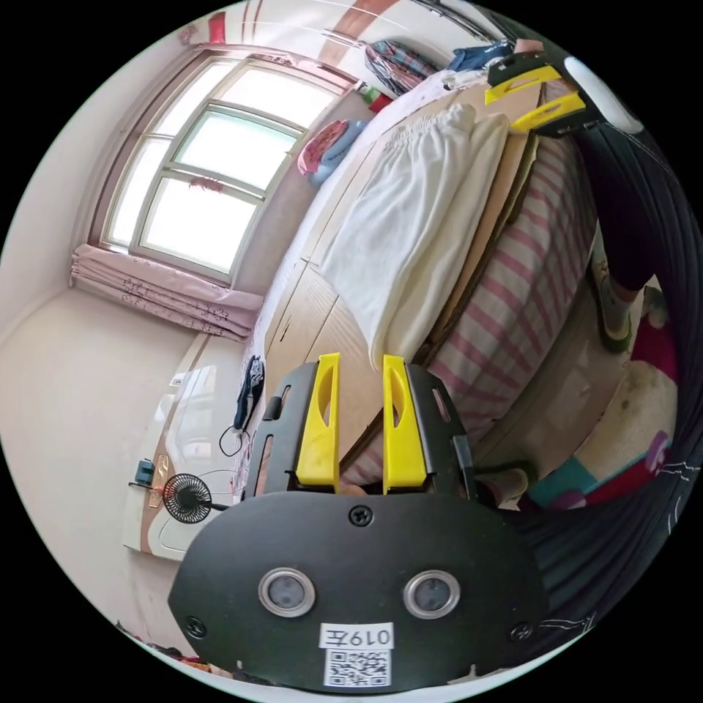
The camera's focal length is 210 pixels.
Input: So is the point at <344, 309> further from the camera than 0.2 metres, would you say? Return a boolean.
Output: true
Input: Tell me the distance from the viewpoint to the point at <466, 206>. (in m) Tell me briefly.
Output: Estimated at 0.22 metres.
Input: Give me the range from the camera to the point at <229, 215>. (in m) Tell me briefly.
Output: 2.12 metres or so.
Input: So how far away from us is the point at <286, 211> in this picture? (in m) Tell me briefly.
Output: Roughly 2.16 metres from the viewpoint.
